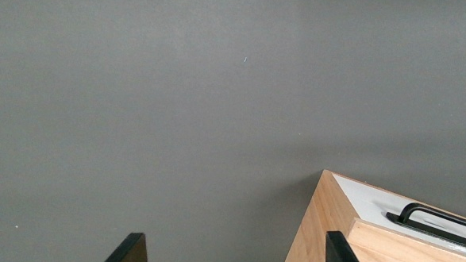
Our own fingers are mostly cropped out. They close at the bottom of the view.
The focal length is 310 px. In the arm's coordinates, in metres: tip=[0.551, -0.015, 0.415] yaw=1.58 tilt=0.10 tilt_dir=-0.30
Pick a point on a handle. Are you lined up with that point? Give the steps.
Handle: pixel (464, 241)
Going straight down, the gripper lands at: (257, 128)
Gap right in the picture ≈ 0.306 m
Gap up in the picture ≈ -0.149 m
Picture right, in the arm's axes = (cos(yaw), sin(yaw)) = (cos(1.58), sin(1.58)) = (-0.009, 1.000)
Picture up, in the arm's axes = (-sin(yaw), cos(yaw)) = (-1.000, -0.009)
Move = gap right × picture right + gap up × picture up = 0.306 × (-0.009, 1.000) + (-0.149) × (-1.000, -0.009) = (0.146, 0.307) m
Goal = tip + move = (0.551, -0.015) + (0.146, 0.307) = (0.697, 0.292) m
Distance to move = √(0.146² + 0.307²) = 0.340 m
Lined up (within 0.02 m)? 0.340 ≥ 0.02, so no
